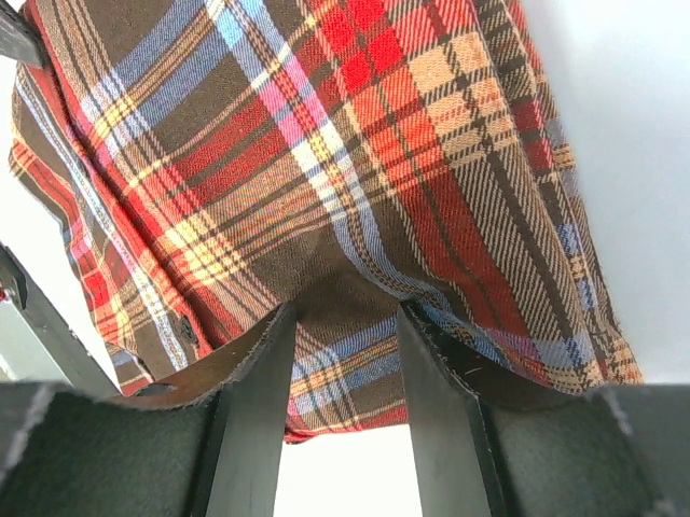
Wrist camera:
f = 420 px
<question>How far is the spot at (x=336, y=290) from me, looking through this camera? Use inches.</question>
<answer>I'd estimate 6.2 inches.</answer>
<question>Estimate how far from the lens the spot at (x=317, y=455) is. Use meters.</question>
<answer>Approximately 0.261 meters.</answer>
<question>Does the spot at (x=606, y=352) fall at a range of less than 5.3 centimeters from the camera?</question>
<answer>No.</answer>
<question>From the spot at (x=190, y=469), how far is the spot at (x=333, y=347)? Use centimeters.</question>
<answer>My estimate is 10.9 centimeters.</answer>
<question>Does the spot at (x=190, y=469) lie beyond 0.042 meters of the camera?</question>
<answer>Yes.</answer>
